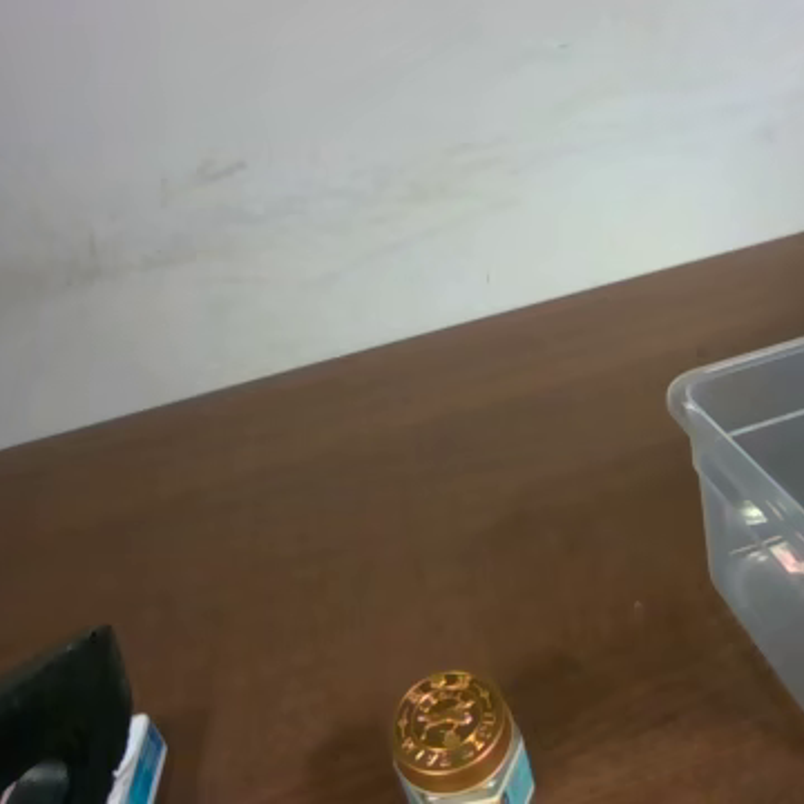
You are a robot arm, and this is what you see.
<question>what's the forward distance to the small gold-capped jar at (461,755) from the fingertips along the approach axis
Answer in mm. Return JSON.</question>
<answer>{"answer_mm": 77}</answer>
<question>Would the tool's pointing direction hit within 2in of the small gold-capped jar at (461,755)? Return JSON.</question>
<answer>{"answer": false}</answer>
